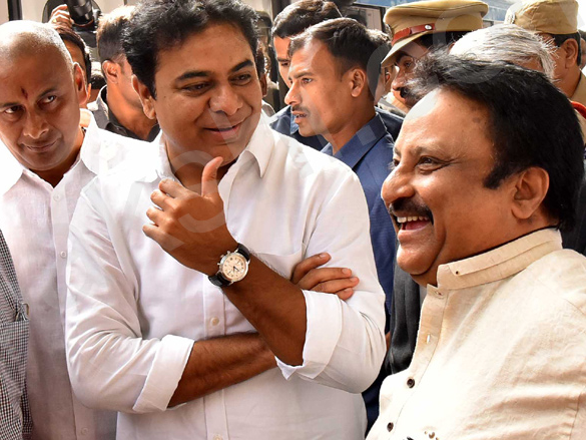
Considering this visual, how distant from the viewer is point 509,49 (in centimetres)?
264

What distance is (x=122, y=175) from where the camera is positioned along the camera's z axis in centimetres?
219

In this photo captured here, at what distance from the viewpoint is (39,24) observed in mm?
2555

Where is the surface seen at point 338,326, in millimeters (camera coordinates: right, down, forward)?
(86, 203, 1897)

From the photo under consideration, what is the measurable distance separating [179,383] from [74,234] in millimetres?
434

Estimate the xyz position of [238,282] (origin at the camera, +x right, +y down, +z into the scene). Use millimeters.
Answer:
(-102, 116, 1849)

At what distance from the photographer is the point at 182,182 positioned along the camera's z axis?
221cm

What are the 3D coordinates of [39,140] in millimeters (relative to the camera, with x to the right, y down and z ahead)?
(-656, -205, 2501)

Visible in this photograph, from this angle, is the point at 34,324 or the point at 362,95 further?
the point at 362,95

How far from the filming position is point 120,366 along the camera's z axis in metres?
1.97

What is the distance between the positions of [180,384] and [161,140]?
1.86 ft

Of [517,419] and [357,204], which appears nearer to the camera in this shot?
[517,419]

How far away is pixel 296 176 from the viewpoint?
215 cm

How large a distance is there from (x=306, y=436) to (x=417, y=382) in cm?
49

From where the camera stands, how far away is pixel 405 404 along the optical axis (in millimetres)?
1615

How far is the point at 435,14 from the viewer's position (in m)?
3.75

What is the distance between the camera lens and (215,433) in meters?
2.02

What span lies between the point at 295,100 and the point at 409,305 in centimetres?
119

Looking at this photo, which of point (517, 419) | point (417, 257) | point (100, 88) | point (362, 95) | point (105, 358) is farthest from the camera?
point (100, 88)

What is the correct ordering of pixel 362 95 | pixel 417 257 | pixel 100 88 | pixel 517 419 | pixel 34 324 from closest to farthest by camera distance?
pixel 517 419 < pixel 417 257 < pixel 34 324 < pixel 362 95 < pixel 100 88

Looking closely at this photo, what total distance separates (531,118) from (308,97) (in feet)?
6.09

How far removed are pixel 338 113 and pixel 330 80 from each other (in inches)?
4.9
